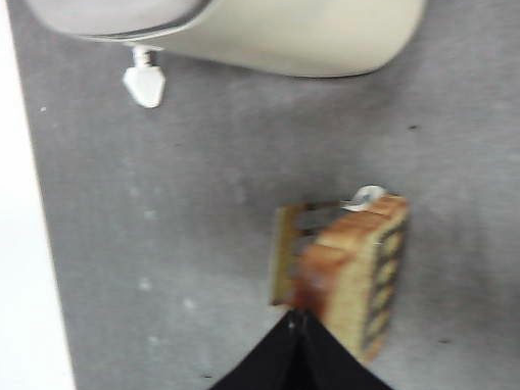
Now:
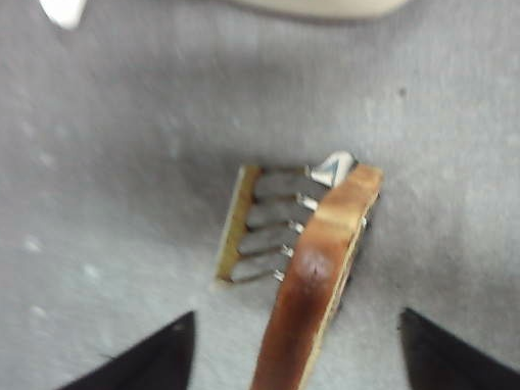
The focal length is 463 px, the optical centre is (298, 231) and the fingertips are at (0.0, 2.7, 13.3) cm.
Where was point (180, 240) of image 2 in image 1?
[251, 272]
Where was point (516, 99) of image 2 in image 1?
[513, 121]
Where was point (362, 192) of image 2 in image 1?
[369, 218]
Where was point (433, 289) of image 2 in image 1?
[467, 302]
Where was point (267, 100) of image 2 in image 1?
[305, 148]
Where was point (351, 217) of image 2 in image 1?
[348, 241]
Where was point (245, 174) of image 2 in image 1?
[285, 213]
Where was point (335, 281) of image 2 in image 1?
[331, 293]
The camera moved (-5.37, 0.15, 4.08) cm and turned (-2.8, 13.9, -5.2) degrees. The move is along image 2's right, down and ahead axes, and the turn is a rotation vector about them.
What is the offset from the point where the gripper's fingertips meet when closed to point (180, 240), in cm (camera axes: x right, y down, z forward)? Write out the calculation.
Same point in image 1: (251, 272)
Lens distortion: small
Without the rotation = (251, 272) rotated by (2.8, -13.9, 5.2) degrees = (130, 241)
Shift in x = 130 - 180 = -50 px
Pixels from centre = 130 - 298 = -168 px
Depth = (focal length · move right - pixels from centre · move ahead) / shift = (463 · (-5.37) - (-168) · 4.08) / (-50) = (-2486.31 - (-685.44)) / (-50) = -1800.87 / (-50) = 36.0 cm
Right of the camera = (x - centre x) · depth / focal length = (180 - 298) · 36.0 / 463 = -9.2 cm
Down from the camera = (y - centre y) · depth / focal length = (240 - 231) · 36.0 / 463 = 0.7 cm
Offset = (right, down, depth) - fingertips = (-9.2, 0.7, 36.0) - (0.0, 2.7, 13.3) = (-9.2, -2.0, 22.7) cm
Would the fingertips close on that exact spot? no
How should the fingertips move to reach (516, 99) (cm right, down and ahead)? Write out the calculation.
Same point in image 1: (513, 121)
Lens distortion: small
Without the rotation = (513, 121) rotated by (2.8, -13.9, 5.2) degrees = (399, 120)
Shift in x = 399 - 516 = -117 px
Pixels from centre = 399 - 298 = 101 px
Depth = (focal length · move right - pixels from centre · move ahead) / shift = (463 · (-5.37) - 101 · 4.08) / (-117) = (-2486.31 - 412.08) / (-117) = -2898.39 / (-117) = 24.8 cm
Right of the camera = (x - centre x) · depth / focal length = (516 - 298) · 24.8 / 463 = 11.7 cm
Down from the camera = (y - centre y) · depth / focal length = (99 - 231) · 24.8 / 463 = -7.1 cm
Offset = (right, down, depth) - fingertips = (11.7, -7.1, 24.8) - (0.0, 2.7, 13.3) = (11.7, -9.8, 11.5) cm
Would the fingertips close on that exact spot? no
